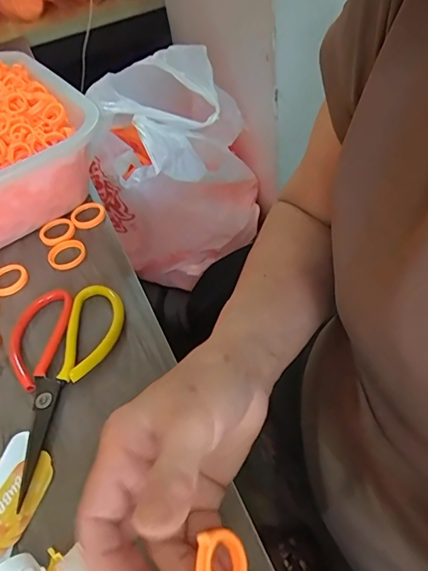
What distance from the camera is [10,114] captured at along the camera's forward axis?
0.450 m

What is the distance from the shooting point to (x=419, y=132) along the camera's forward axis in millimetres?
205

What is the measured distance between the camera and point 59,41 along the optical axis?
34.47 inches

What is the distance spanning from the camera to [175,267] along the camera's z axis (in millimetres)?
712

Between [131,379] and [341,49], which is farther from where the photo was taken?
[131,379]

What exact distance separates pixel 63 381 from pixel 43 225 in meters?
0.191

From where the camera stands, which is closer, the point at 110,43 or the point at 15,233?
the point at 15,233

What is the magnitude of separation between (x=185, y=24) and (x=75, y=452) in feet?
2.705

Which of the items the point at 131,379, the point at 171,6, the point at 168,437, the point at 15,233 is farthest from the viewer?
the point at 171,6

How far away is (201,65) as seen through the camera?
59.6 centimetres

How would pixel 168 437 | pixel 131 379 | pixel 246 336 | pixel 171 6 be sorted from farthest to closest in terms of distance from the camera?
pixel 171 6 → pixel 131 379 → pixel 246 336 → pixel 168 437

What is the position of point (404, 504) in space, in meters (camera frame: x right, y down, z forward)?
(0.112, 0.129, 0.268)

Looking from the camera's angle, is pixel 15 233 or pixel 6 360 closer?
pixel 6 360

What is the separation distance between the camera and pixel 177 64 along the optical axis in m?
0.585

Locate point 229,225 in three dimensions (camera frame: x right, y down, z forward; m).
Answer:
(0.024, -0.092, 0.696)

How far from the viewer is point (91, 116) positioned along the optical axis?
42.2cm

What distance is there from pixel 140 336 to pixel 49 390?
0.077 m

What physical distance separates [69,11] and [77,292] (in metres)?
0.755

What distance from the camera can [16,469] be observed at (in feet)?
0.989

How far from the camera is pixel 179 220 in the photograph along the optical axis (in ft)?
2.081

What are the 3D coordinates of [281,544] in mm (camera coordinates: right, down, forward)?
(67, 255, 450)

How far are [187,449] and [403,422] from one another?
11.5 centimetres

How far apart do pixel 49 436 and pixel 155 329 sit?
108 mm
